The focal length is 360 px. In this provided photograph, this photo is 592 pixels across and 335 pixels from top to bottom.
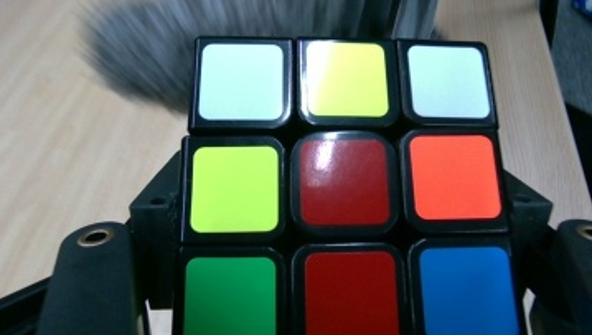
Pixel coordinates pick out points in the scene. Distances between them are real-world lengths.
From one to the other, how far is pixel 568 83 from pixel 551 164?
1.10 meters

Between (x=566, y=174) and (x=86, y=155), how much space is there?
1.039 ft

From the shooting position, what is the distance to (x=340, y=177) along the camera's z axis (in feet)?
0.22

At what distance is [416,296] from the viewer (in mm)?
62

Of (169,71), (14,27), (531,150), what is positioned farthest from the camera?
(14,27)

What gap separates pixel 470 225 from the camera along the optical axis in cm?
6.6

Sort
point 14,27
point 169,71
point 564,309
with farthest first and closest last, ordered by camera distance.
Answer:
1. point 14,27
2. point 169,71
3. point 564,309

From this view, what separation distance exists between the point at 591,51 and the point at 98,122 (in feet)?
4.50

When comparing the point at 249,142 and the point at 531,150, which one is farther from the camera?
the point at 531,150

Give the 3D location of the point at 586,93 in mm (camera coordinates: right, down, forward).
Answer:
(831, -212, 1010)

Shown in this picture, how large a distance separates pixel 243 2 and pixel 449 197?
0.231 ft

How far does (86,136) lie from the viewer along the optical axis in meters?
0.29

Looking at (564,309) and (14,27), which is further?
(14,27)

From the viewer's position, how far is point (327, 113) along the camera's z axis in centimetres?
7.1

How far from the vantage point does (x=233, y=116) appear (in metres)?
0.07

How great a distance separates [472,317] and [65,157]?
0.994 feet

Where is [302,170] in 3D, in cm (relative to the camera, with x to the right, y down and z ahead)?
(0.1, 0.1, 6.8)

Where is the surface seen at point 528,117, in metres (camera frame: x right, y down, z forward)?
(0.139, -0.030, 0.212)

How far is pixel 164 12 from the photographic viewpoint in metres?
0.09

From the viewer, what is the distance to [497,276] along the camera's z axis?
64 millimetres

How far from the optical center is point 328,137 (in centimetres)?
7.0

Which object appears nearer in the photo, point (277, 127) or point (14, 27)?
point (277, 127)

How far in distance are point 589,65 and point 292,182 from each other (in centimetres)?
136.4
